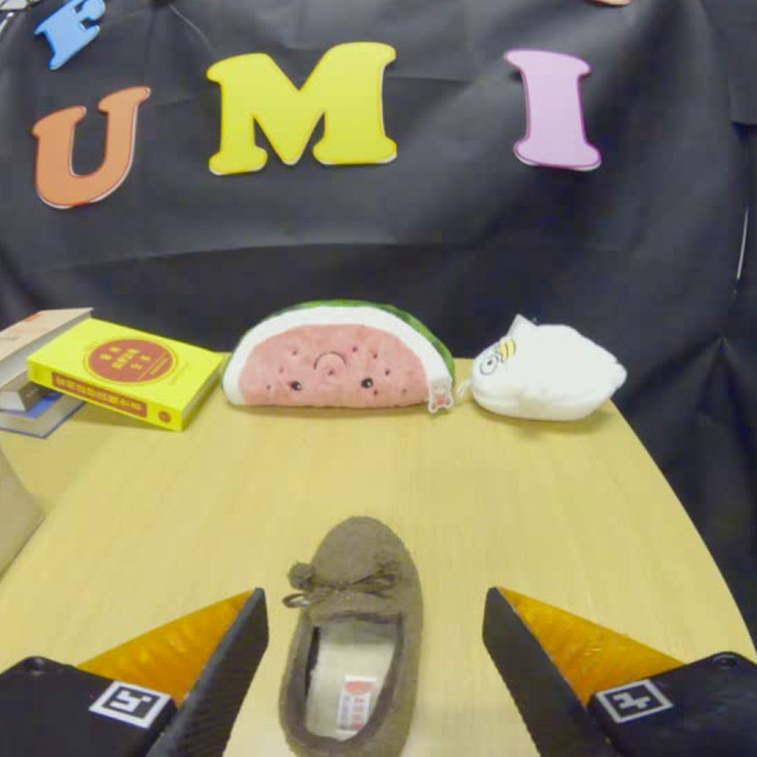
- Of the light wooden table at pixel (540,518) and the white soft toy, which lies nearer to the camera?
- The light wooden table.
- Can u tell how long the watermelon slice is
[mm]
- 272mm.
- depth from camera for the watermelon slice
[mm]
- 539mm.
- Give me the depth of the yellow book. [mm]
- 544mm.
